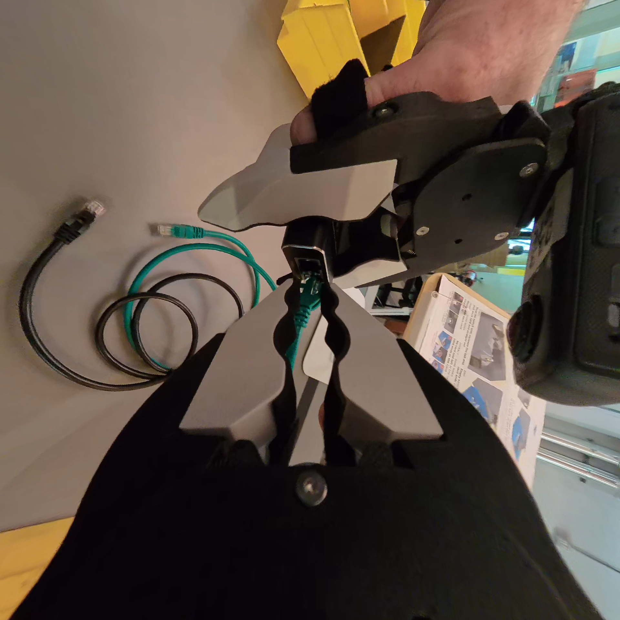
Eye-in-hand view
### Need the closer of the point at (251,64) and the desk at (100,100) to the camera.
the desk at (100,100)

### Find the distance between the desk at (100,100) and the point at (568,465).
4717 mm

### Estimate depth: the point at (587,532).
2921 mm

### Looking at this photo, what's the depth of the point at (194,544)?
43 mm

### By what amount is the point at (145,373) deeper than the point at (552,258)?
164 mm

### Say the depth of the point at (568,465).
3049 mm

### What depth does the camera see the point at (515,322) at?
102 mm

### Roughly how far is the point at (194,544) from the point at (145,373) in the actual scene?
253 mm

